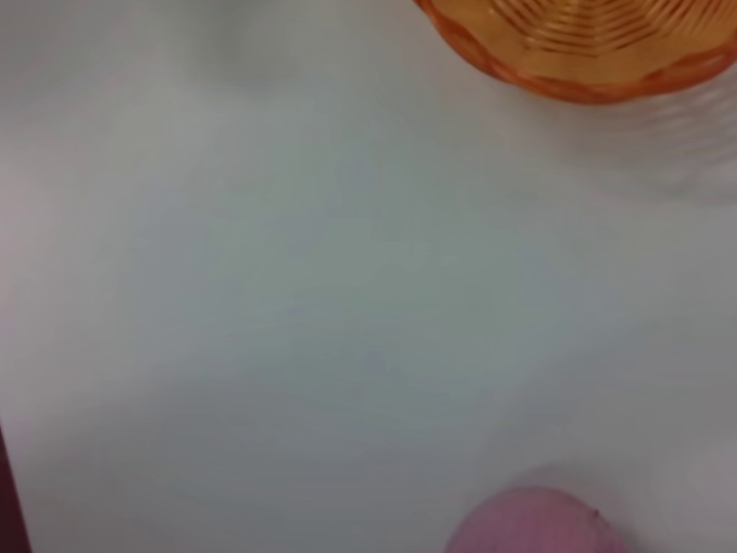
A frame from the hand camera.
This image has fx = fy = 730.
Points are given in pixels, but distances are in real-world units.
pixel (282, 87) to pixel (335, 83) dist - 19 millimetres.
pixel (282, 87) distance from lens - 256 millimetres.
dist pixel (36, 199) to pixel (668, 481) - 232 millimetres.
